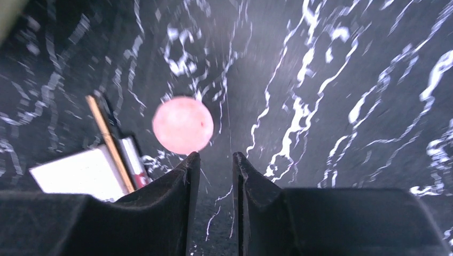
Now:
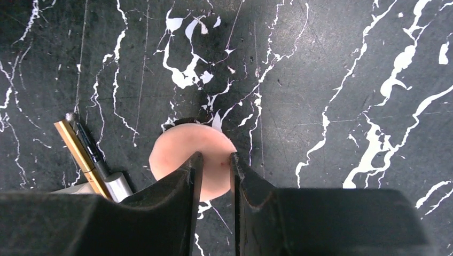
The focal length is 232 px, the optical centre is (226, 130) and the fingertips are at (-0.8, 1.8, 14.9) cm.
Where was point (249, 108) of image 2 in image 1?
[219, 86]
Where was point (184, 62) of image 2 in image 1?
[178, 56]
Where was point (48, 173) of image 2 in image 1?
[74, 138]
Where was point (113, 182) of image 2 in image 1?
[124, 143]
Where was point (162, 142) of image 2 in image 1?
[162, 113]
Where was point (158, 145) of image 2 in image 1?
[159, 115]
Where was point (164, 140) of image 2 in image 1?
[163, 112]
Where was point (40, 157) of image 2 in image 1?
[70, 125]
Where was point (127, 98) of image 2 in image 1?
[139, 80]
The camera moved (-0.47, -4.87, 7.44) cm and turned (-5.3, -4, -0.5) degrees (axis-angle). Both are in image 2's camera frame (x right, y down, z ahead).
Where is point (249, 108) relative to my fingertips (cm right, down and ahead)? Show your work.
In image 1: (219, 86)
Lens distortion: small
Corrected for the turn = (219, 86) rotated by (5.3, 4, 0.5) degrees = (236, 63)
Parallax in y = 63 - 108 = -45 px
Pixels from centre = 63 - 130 = -67 px
Depth = (focal length × move down - pixels from centre × move ahead) / parallax = (232 × (-4.87) - (-67) × 7.44) / (-45) = (-1129.84 - (-498.48)) / (-45) = -631.36 / (-45) = 14.0 cm
Right of the camera = (x - centre x) × depth / focal length = (249 - 226) × 14.0 / 232 = 1.4 cm
Down from the camera = (y - centre y) × depth / focal length = (108 - 130) × 14.0 / 232 = -1.3 cm
Offset = (right, down, depth) - fingertips = (1.4, -1.3, 14.0) - (-0.8, 1.8, 14.9) = (2.2, -3.1, -0.9) cm
Between the fingers? no
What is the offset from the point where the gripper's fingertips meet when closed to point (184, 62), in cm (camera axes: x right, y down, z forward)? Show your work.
In image 1: (178, 56)
Lens distortion: small
Corrected for the turn = (178, 56) rotated by (5.3, 4, 0.5) degrees = (194, 32)
Parallax in y = 32 - 62 = -30 px
Pixels from centre = 32 - 130 = -98 px
Depth = (focal length × move down - pixels from centre × move ahead) / parallax = (232 × (-4.87) - (-98) × 7.44) / (-30) = (-1129.84 - (-729.12)) / (-30) = -400.72 / (-30) = 13.4 cm
Right of the camera = (x - centre x) × depth / focal length = (184 - 226) × 13.4 / 232 = -2.4 cm
Down from the camera = (y - centre y) × depth / focal length = (62 - 130) × 13.4 / 232 = -3.9 cm
Offset = (right, down, depth) - fingertips = (-2.4, -3.9, 13.4) - (-0.8, 1.8, 14.9) = (-1.6, -5.7, -1.5) cm
Between the fingers? no
